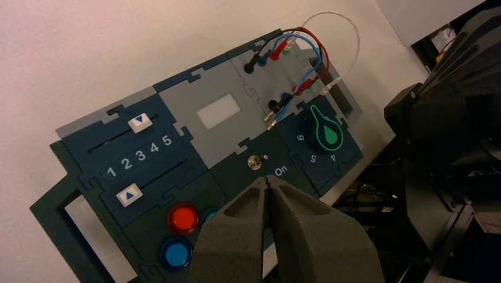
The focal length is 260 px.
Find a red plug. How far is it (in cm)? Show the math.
Position in the image: (275, 54)
Endpoints: (272, 60), (286, 40)
Span in pixels = sqrt((286 - 272)**2 + (60 - 40)**2) = 24 px
Real span ~ 3.0 cm
Distance = focal length * real span / span in pixels = 260 * 3.0 / 24 = 32.5 cm
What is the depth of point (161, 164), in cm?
25.8
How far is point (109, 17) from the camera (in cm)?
35.9
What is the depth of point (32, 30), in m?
0.319
